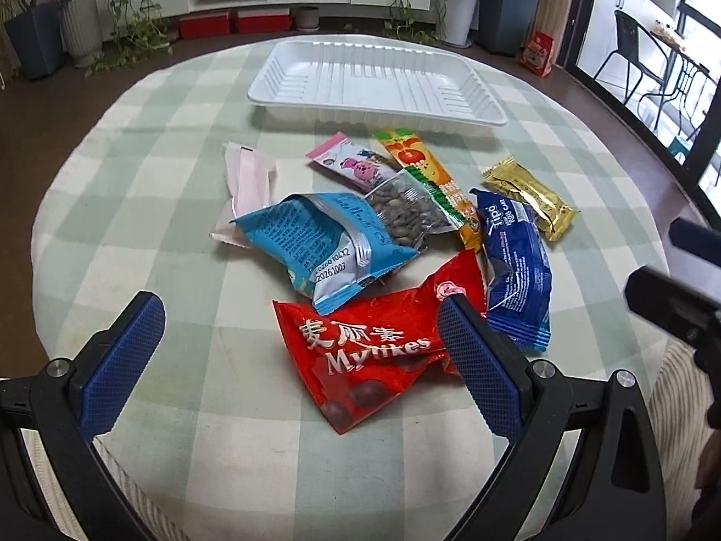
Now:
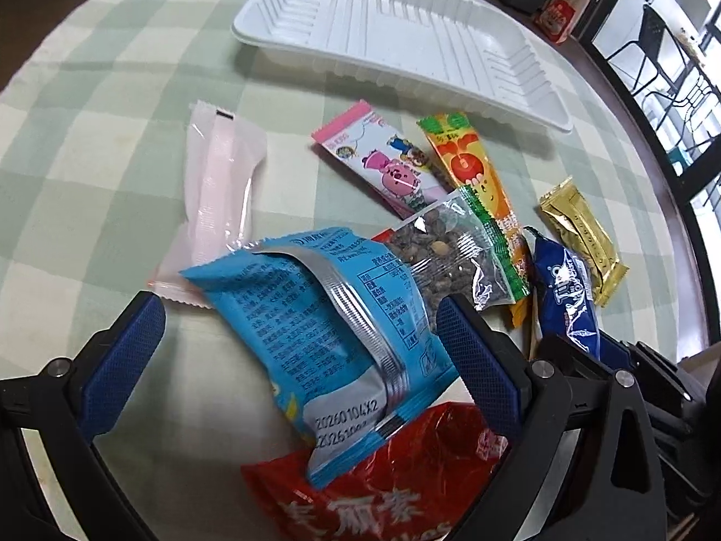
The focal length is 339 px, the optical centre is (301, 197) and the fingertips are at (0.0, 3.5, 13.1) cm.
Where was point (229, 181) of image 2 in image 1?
[255, 179]
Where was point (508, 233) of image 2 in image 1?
[449, 192]
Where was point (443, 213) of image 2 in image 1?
[395, 184]
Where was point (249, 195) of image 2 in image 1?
[267, 187]
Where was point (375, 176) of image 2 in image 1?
[349, 171]
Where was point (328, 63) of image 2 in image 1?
[315, 112]
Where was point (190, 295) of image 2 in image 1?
[235, 240]
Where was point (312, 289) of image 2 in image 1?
[307, 210]
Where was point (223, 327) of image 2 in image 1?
[255, 263]
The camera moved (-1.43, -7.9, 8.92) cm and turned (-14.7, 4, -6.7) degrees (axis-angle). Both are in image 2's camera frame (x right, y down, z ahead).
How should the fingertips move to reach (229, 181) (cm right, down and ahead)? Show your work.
In image 1: (255, 179)
Lens distortion: small
Without the rotation = (255, 179) rotated by (14.7, -4, 6.7) degrees = (235, 81)
Shift in y = 81 - 181 = -100 px
Pixels from centre = 81 - 197 = -116 px
Depth = (focal length · move down - pixels from centre · move ahead) / shift = (339 · (-7.9) - (-116) · 8.92) / (-100) = (-2678.1 - (-1034.72)) / (-100) = -1643.38 / (-100) = 16.4 cm
Right of the camera = (x - centre x) · depth / focal length = (229 - 301) · 16.4 / 339 = -3.5 cm
Down from the camera = (y - centre y) · depth / focal length = (181 - 197) · 16.4 / 339 = -0.8 cm
From the fingertips = (right, down, depth) - fingertips = (-3.5, -0.8, 16.4) - (0.0, 3.5, 13.1) = (-3.5, -4.3, 3.3) cm
Would closing now pinch that exact spot? no
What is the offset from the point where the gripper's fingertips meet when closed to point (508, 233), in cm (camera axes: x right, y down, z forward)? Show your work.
In image 1: (449, 192)
Lens distortion: large, but it has little effect on this depth
Without the rotation = (449, 192) rotated by (14.7, -4, 6.7) degrees = (430, 121)
Shift in y = 121 - 233 = -112 px
Pixels from centre = 121 - 197 = -76 px
Depth = (focal length · move down - pixels from centre · move ahead) / shift = (339 · (-7.9) - (-76) · 8.92) / (-112) = (-2678.1 - (-677.92)) / (-112) = -2000.18 / (-112) = 17.9 cm
Right of the camera ≈ 12.8 cm
Down from the camera ≈ 2.2 cm
From the fingertips = (right, down, depth) - fingertips = (12.8, 2.2, 17.9) - (0.0, 3.5, 13.1) = (12.8, -1.3, 4.8) cm
Would closing now pinch that exact spot? no
